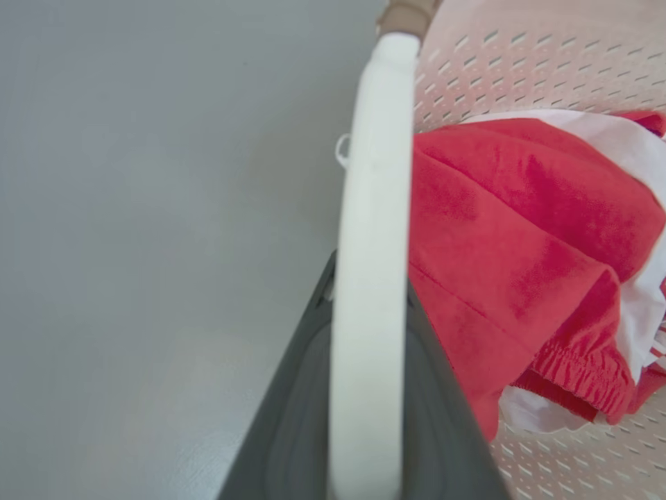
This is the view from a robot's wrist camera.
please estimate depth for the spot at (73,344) About 0.183 meters
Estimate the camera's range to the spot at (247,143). About 0.194 meters
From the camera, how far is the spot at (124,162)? About 0.185 meters
